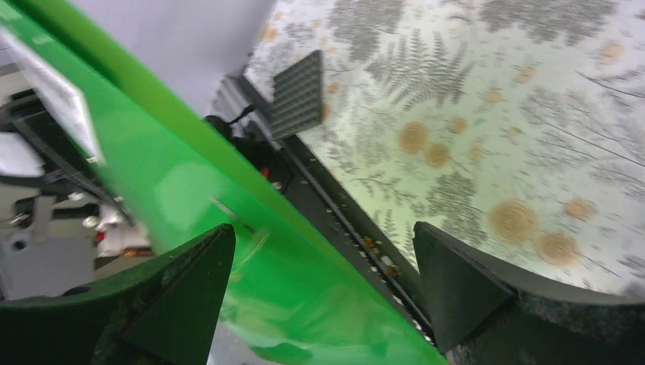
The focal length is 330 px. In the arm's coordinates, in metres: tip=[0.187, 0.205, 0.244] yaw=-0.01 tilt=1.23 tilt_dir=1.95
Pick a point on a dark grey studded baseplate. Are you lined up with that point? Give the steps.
Dark grey studded baseplate: pixel (297, 108)
Spot straight below the gripper: (509, 236)
Gap right in the image ≈ -0.310 m
Gap up in the image ≈ 0.224 m
Image right, in the arm's axes = (cos(yaw), sin(yaw)) = (cos(-0.01), sin(-0.01)) = (1.000, -0.010)
Image up, in the arm's axes = (-sin(yaw), cos(yaw)) = (0.010, 1.000)
Move = gap right · image right + gap up · image up = -0.310 · (1.000, -0.010) + 0.224 · (0.010, 1.000) = (-0.308, 0.227) m
Target = tip + move = (0.187, 0.205) + (-0.308, 0.227) = (-0.121, 0.432) m
Distance to move = √((-0.308)² + 0.227²) = 0.383 m
Lined up (within 0.02 m)? 0.383 ≥ 0.02, so no
